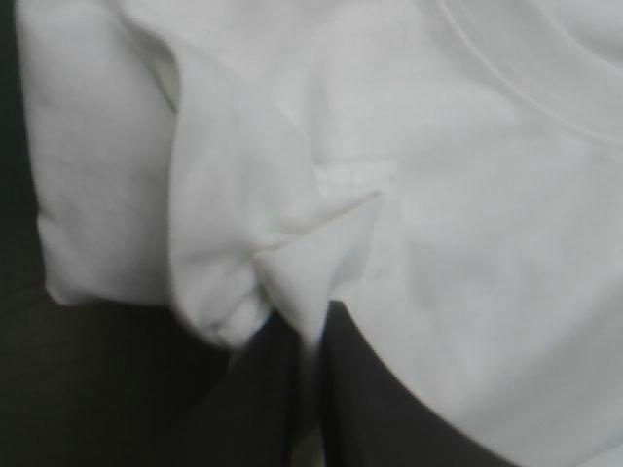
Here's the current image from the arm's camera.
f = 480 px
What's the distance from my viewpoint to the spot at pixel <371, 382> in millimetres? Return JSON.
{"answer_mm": 80}
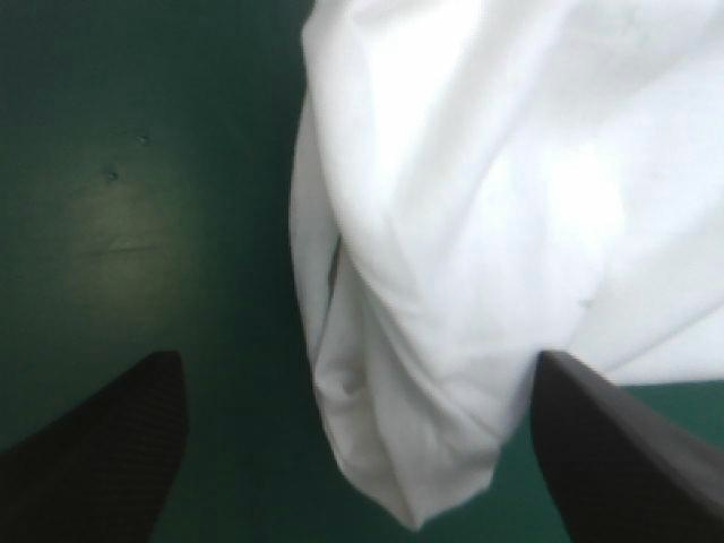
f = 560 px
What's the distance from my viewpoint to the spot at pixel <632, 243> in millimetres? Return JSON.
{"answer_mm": 142}
